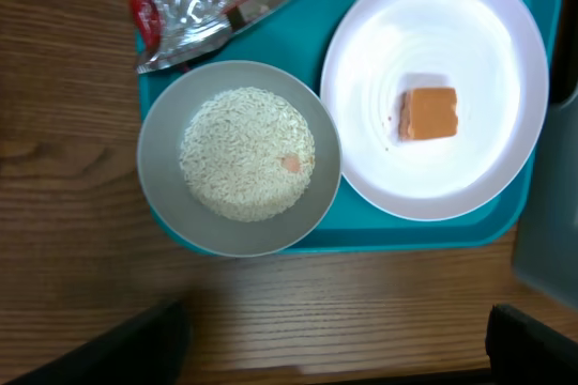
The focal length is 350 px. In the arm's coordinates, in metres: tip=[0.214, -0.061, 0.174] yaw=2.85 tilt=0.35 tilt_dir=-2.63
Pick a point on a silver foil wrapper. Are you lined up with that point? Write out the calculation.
Silver foil wrapper: at (186, 27)
Spot straight below the gripper: (281, 193)
Offset right in the picture ≈ -0.054 m
Offset up in the picture ≈ 0.106 m
Picture right, in the arm's axes = (cos(yaw), sin(yaw)) = (cos(2.85), sin(2.85)) = (-0.958, 0.287)
Picture up, in the arm's axes = (-sin(yaw), cos(yaw)) = (-0.287, -0.958)
Move = offset right × picture right + offset up × picture up = -0.054 × (-0.958, 0.287) + 0.106 × (-0.287, -0.958) = (0.021, -0.117) m
Goal = tip + move = (0.214, -0.061) + (0.021, -0.117) = (0.235, -0.178) m
Length of the move = √(0.021² + (-0.117)²) = 0.119 m
Lined up (within 0.02 m)? 0.119 ≥ 0.02, so no
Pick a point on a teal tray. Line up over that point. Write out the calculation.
Teal tray: at (285, 42)
Spot straight below the gripper: (281, 193)
Offset right in the picture ≈ 0.006 m
Offset up in the picture ≈ 0.107 m
Picture right, in the arm's axes = (cos(yaw), sin(yaw)) = (cos(2.85), sin(2.85)) = (-0.958, 0.287)
Picture up, in the arm's axes = (-sin(yaw), cos(yaw)) = (-0.287, -0.958)
Move = offset right × picture right + offset up × picture up = 0.006 × (-0.958, 0.287) + 0.107 × (-0.287, -0.958) = (-0.036, -0.101) m
Goal = tip + move = (0.214, -0.061) + (-0.036, -0.101) = (0.178, -0.162) m
Length of the move = √((-0.036)² + (-0.101)²) = 0.107 m
Already lined up (within 0.02 m)? 0.107 ≥ 0.02, so no
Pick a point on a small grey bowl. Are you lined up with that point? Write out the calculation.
Small grey bowl: at (223, 236)
Spot straight below the gripper: (281, 193)
Offset right in the picture ≈ -0.041 m
Offset up in the picture ≈ -0.024 m
Picture right, in the arm's axes = (cos(yaw), sin(yaw)) = (cos(2.85), sin(2.85)) = (-0.958, 0.287)
Picture up, in the arm's axes = (-sin(yaw), cos(yaw)) = (-0.287, -0.958)
Move = offset right × picture right + offset up × picture up = -0.041 × (-0.958, 0.287) + (-0.024) × (-0.287, -0.958) = (0.046, 0.011) m
Goal = tip + move = (0.214, -0.061) + (0.046, 0.011) = (0.260, -0.050) m
Length of the move = √(0.046² + 0.011²) = 0.047 m
Lined up (within 0.02 m)? 0.047 ≥ 0.02, so no
